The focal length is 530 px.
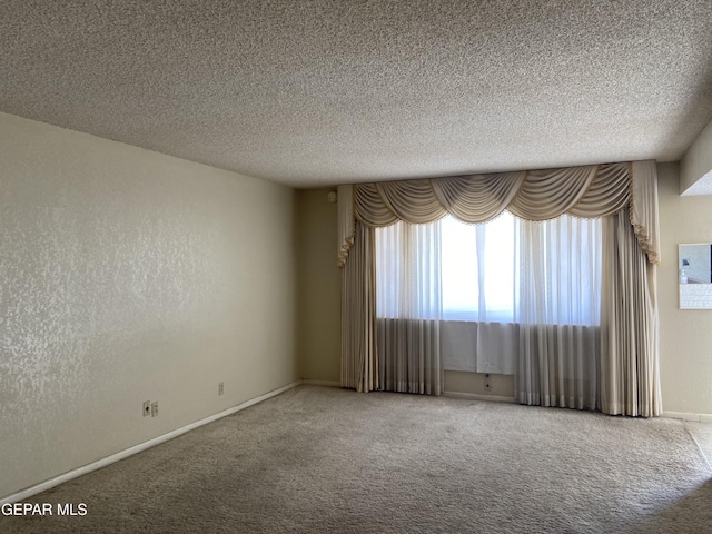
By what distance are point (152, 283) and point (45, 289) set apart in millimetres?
956

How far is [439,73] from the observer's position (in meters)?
2.71

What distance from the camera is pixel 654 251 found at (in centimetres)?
499

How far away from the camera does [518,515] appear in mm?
3094

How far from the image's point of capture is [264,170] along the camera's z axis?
17.5 feet

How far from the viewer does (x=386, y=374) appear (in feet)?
20.2

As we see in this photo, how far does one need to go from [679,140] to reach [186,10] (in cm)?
387

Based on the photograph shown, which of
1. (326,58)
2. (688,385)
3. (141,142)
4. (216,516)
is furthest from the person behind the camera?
(688,385)

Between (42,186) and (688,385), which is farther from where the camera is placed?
(688,385)

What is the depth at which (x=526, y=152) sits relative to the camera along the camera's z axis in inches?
182

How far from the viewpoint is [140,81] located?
2779 mm

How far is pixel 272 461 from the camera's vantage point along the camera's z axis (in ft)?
13.1

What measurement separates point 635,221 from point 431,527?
3576 millimetres

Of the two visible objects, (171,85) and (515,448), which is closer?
(171,85)

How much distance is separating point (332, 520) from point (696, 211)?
434cm

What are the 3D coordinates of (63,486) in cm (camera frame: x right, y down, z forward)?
(-195, 147, 353)

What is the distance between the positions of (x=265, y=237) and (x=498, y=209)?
257cm

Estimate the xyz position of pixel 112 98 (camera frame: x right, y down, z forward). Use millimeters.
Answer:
(-1403, -973, 3055)

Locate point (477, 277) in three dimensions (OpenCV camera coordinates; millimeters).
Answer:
(1331, 115, 5781)

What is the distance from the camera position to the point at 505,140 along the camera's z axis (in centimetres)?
416

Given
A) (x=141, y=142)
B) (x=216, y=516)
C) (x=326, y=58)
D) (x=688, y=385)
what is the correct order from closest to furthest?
(x=326, y=58) < (x=216, y=516) < (x=141, y=142) < (x=688, y=385)

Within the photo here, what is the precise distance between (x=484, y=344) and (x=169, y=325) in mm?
3250

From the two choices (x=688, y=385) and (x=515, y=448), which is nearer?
(x=515, y=448)
